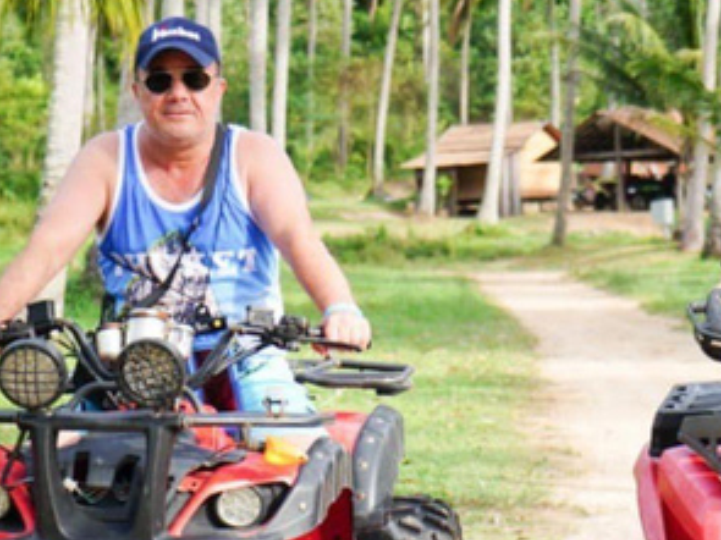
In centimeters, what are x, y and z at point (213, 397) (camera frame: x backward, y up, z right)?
(-464, -28, -33)

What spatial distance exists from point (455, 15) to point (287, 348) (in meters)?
51.7

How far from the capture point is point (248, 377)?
4608 millimetres

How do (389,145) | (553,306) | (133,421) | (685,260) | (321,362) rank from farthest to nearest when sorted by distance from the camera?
(389,145)
(685,260)
(553,306)
(321,362)
(133,421)

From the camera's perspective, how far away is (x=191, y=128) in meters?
4.58

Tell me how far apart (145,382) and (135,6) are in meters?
10.5

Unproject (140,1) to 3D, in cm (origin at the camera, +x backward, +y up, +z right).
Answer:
(-1431, 185, -151)

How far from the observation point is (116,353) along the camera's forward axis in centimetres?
415

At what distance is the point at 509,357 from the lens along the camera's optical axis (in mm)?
18015

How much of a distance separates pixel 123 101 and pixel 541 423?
10234 mm

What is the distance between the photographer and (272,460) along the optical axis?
4.19 m

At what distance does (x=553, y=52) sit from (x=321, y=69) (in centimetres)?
682

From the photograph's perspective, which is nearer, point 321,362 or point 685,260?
point 321,362

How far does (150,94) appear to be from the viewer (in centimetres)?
458

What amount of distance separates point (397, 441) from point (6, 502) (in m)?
0.95

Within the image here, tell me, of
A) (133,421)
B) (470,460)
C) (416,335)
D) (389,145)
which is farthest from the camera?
(389,145)

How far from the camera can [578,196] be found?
184ft

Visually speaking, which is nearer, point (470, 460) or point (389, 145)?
point (470, 460)

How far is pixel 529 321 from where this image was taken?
22702 mm

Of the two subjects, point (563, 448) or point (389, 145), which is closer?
point (563, 448)

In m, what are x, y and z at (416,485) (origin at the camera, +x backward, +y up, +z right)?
(-10.42, -1.08, 0.29)

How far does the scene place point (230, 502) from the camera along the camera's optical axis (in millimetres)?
4126

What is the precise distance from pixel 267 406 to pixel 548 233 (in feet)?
133
